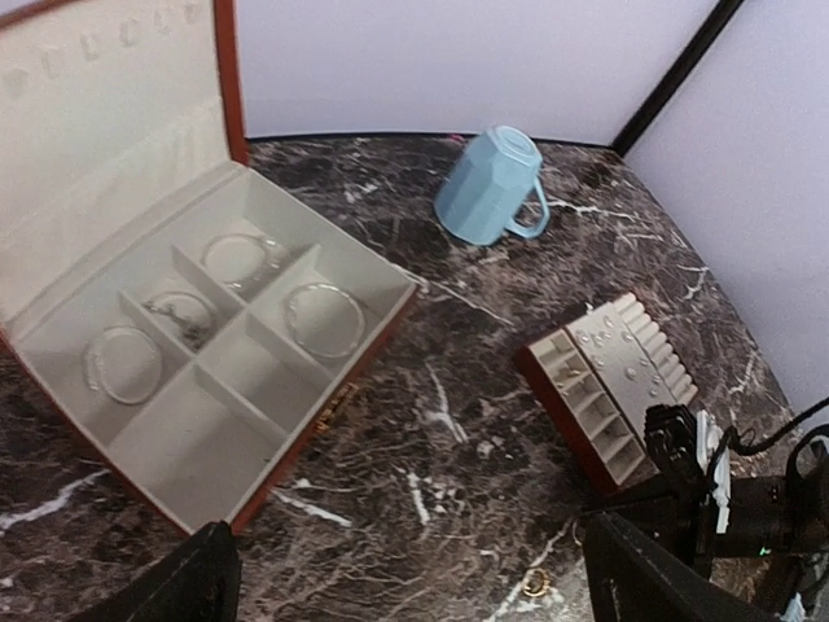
If a sideways scanning beam hits the jewelry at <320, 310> after the pale blue mug, is it travelling toward the right or left?
[1] left
[2] right
[1] left
Suppose a toy car drives from the box at <194, 316> straight to the photo's right side. Does it have to cross the middle of the photo?
[1] no
[2] yes
[2] yes
Scrolling through this picture from its lower end, which of the pale blue mug or the jewelry do you come across first?
[1] the pale blue mug
[2] the jewelry
[2] the jewelry
Would pushing the pale blue mug toward the jewelry send it rightward in this image?
[1] no
[2] yes
[1] no
